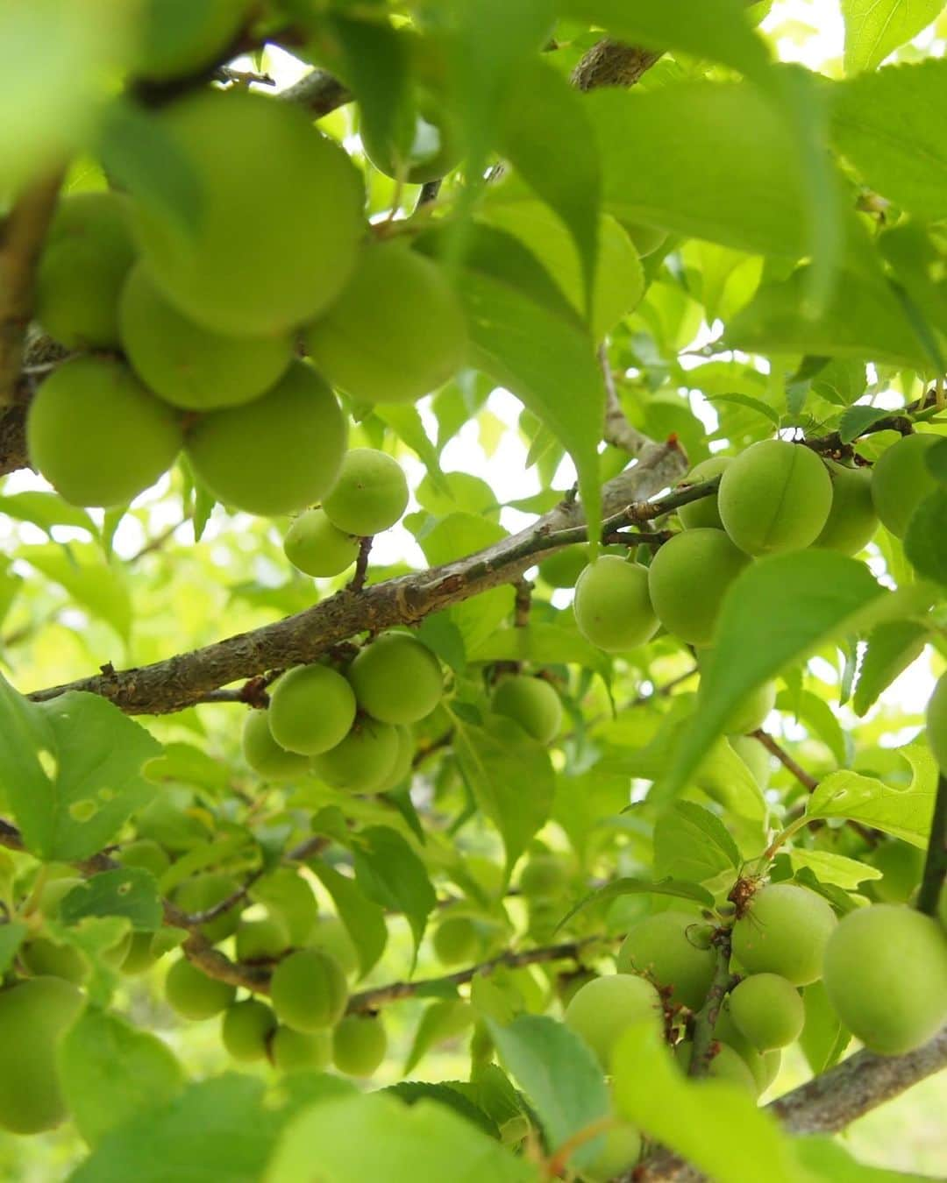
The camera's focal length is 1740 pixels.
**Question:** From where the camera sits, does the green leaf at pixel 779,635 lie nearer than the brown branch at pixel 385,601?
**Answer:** Yes.

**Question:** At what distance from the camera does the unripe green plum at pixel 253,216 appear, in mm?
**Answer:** 271mm.

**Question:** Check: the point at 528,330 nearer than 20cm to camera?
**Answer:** No.

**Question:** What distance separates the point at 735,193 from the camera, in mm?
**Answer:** 302mm.

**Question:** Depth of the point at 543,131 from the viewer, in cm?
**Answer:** 28.8cm.

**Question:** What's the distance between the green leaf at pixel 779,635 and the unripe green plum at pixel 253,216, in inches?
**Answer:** 4.5in.

